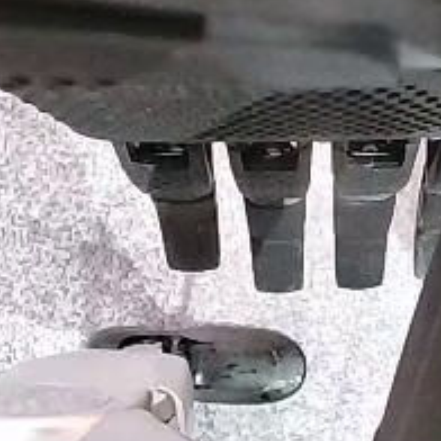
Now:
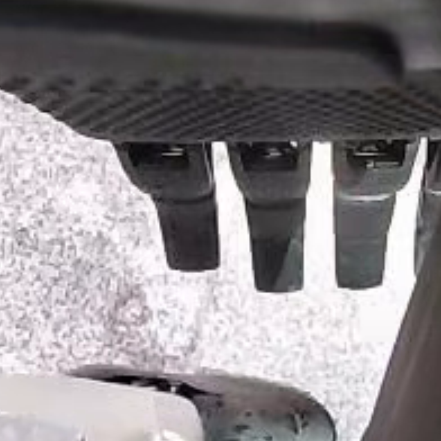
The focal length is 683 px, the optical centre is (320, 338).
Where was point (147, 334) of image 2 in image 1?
[147, 299]
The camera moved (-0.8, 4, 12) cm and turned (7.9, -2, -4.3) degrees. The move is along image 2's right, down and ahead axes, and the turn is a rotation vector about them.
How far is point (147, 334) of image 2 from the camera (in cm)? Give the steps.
In image 1: (147, 299)
Lens distortion: small
Corrected for the turn = (147, 299) rotated by (-7.9, 2, 4.3) degrees = (172, 381)
Disparity in y = 381 − 334 = 47 px
Pixels from centre = 381 − 338 = 43 px
Depth = (focal length × move down − pixels from centre × move ahead) ÷ disparity = (683 × 4 − 43 × 12) ÷ 47 = (2732 − 516) ÷ 47 = 2216 ÷ 47 = 47.1 cm
